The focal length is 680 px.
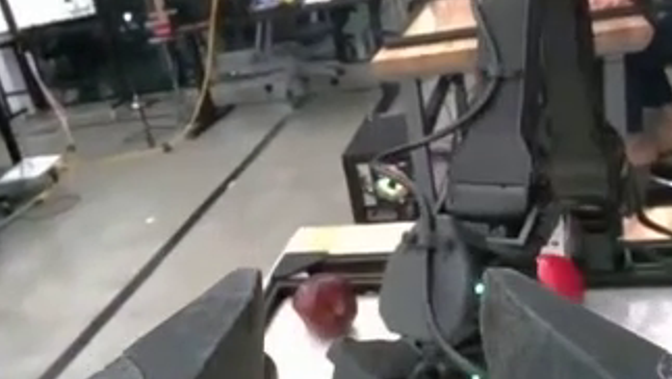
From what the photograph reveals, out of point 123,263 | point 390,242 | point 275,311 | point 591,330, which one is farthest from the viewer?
point 123,263

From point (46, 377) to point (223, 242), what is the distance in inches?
39.32

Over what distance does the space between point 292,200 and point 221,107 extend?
2198 mm

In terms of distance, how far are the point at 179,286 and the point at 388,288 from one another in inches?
96.62

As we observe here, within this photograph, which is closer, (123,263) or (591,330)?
(591,330)

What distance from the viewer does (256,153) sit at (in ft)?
13.78

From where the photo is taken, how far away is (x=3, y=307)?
9.445 feet

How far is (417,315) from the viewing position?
0.42 m

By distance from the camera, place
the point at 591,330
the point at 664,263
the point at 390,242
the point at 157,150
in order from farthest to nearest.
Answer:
the point at 157,150 → the point at 390,242 → the point at 664,263 → the point at 591,330

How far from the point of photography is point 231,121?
4962 millimetres

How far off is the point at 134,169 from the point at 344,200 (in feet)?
5.63

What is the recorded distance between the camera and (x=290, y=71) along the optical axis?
513.5cm

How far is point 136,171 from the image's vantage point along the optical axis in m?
4.27

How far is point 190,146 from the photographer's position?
4584mm

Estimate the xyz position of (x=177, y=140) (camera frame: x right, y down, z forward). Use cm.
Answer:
(-112.5, -34.6, 472.5)

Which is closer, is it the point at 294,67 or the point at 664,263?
the point at 664,263

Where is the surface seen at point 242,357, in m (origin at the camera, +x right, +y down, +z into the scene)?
(-0.012, 0.021, 0.086)

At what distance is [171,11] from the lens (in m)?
4.32

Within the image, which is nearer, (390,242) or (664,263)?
(664,263)

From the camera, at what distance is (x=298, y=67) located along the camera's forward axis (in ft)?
16.91

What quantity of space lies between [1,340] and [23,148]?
2.62 meters

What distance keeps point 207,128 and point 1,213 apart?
155.0 centimetres

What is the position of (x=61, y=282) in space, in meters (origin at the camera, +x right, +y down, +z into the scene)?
(-1.245, 0.419, 2.993)
